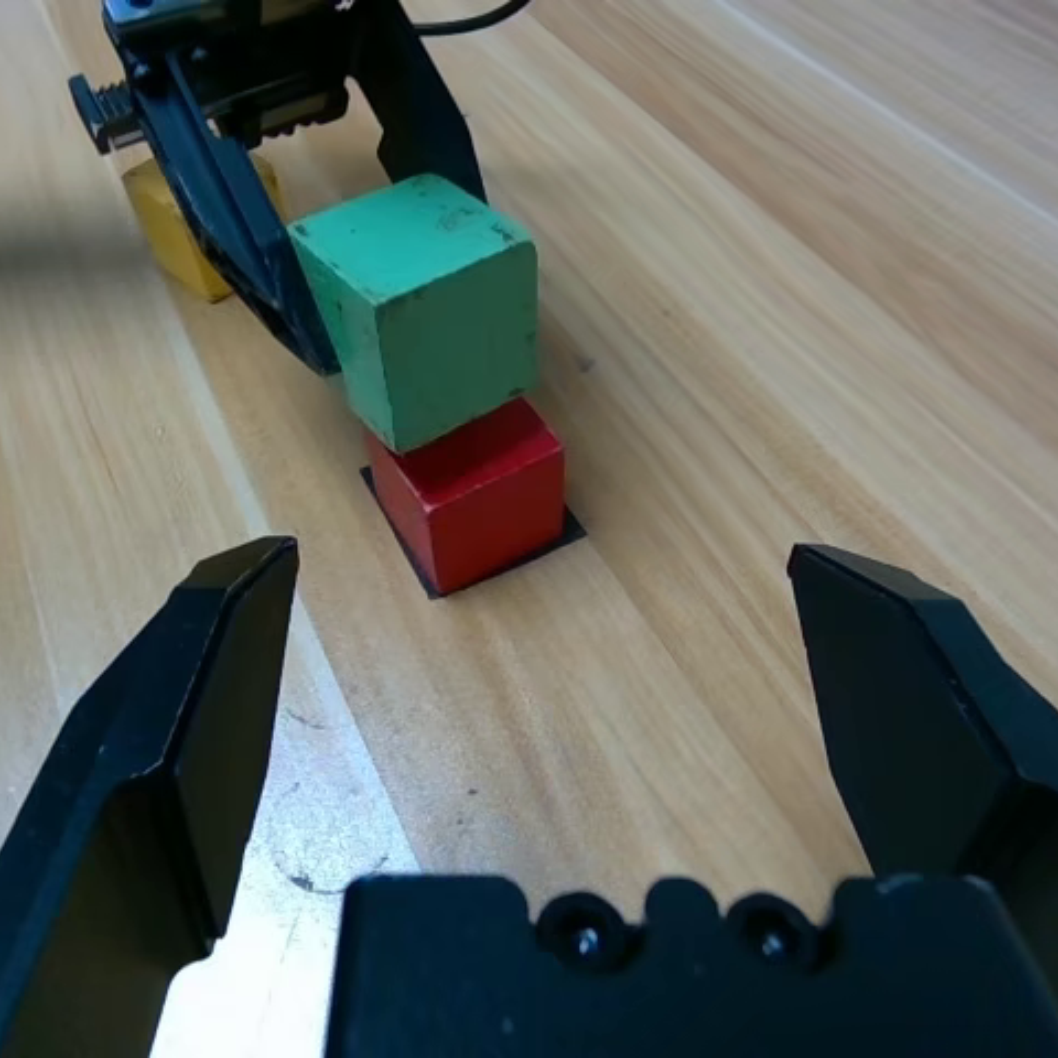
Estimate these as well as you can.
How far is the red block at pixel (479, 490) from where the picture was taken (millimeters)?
213 millimeters
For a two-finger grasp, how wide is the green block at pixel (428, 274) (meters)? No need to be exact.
0.05 meters
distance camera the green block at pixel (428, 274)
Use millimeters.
174 millimeters
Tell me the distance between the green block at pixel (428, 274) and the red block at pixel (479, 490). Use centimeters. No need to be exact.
6 centimeters
